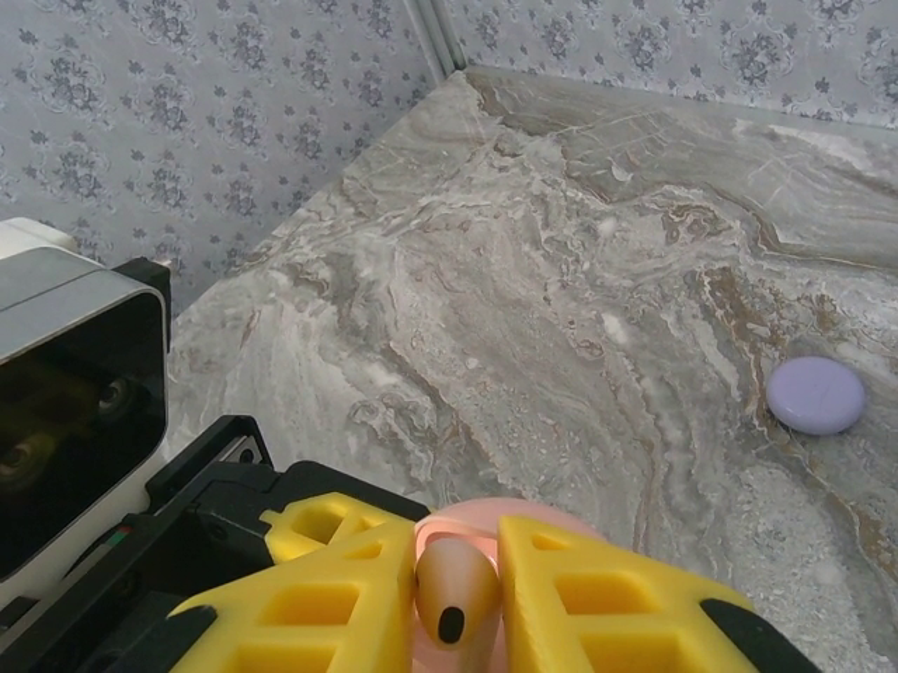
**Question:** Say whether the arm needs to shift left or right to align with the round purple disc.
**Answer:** Right

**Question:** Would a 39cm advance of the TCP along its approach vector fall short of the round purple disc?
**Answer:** No

